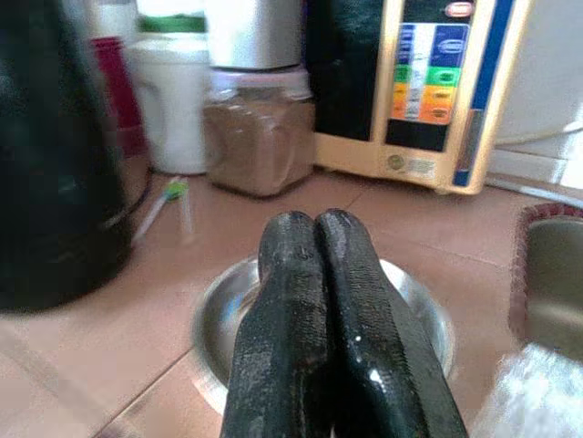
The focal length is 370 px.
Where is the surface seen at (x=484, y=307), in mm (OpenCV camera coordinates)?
(154, 72, 299)

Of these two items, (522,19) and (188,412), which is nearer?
(188,412)

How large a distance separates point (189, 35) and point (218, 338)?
36.5cm

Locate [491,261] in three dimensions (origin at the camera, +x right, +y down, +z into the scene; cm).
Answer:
(19.1, 4.1, 35.6)

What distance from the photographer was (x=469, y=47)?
0.371 m

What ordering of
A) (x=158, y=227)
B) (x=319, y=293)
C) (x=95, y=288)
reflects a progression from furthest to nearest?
1. (x=158, y=227)
2. (x=95, y=288)
3. (x=319, y=293)

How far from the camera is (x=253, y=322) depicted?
64 mm

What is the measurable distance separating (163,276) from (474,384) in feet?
0.820

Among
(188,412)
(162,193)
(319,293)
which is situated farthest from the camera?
(162,193)

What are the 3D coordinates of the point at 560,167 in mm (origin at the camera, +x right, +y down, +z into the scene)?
(373, -72, 513)

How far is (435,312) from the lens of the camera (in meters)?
0.244

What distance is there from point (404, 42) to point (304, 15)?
12.8 centimetres

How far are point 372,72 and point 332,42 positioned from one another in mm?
60

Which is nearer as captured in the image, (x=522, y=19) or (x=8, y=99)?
(x=8, y=99)

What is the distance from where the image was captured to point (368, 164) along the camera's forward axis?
0.468 metres

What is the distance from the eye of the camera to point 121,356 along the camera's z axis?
9.76 inches

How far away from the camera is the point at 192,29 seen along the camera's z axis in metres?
0.438

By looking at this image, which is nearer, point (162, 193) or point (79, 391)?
point (79, 391)

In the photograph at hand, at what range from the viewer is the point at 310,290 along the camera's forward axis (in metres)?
0.067

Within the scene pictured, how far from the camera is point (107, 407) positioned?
21.7cm

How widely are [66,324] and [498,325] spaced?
1.070 feet

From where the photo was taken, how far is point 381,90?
1.399 ft

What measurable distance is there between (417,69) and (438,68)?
22 mm
